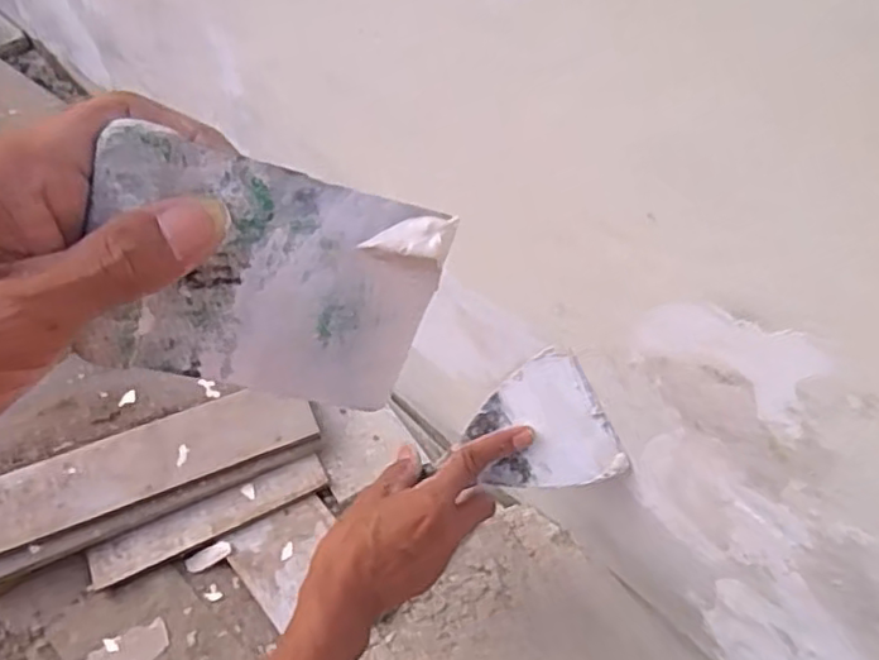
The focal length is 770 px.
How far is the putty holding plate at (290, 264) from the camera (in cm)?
24.4
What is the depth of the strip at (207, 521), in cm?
63.0
